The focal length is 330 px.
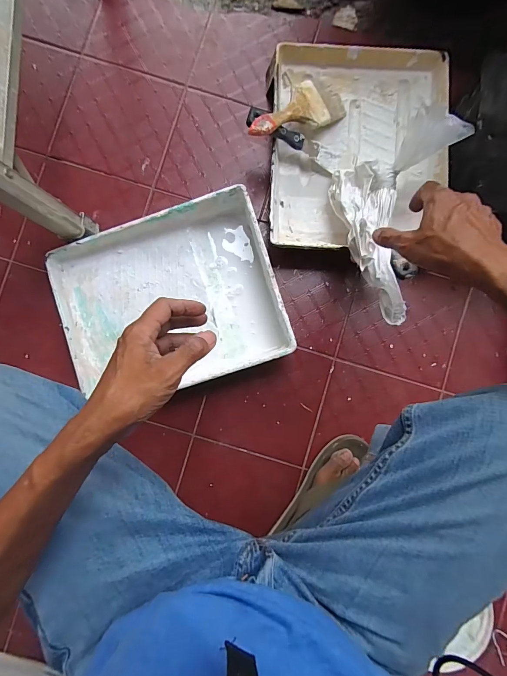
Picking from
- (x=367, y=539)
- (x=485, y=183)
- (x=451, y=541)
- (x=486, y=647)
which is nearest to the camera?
(x=451, y=541)

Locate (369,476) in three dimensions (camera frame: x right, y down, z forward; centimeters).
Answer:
(11.8, 14.0, 33.9)

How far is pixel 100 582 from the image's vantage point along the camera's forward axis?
32.0 cm

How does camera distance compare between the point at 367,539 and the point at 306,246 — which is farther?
the point at 306,246

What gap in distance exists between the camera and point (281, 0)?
66.3 centimetres

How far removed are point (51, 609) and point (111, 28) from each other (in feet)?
2.94

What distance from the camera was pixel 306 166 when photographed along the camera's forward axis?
586 mm

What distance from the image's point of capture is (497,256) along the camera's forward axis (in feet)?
0.84

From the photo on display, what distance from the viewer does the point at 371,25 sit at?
66.9 centimetres

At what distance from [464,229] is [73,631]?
0.51 m

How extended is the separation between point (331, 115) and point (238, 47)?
241 mm

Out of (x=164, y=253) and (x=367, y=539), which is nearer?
(x=367, y=539)

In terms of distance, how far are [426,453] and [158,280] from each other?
1.545 feet

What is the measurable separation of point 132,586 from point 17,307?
50.7cm

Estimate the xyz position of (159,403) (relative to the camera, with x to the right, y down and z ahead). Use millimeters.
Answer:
(-71, 49, 253)

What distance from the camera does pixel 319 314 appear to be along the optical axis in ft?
1.99

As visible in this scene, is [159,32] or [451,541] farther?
[159,32]

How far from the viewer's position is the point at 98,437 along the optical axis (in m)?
0.24

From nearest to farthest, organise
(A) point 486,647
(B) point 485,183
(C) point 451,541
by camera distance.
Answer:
1. (C) point 451,541
2. (B) point 485,183
3. (A) point 486,647

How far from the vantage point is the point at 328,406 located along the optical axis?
23.37 inches

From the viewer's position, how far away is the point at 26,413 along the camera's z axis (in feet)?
1.09

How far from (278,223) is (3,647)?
0.87 metres

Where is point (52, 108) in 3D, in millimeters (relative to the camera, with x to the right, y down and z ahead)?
(-374, -429, 622)
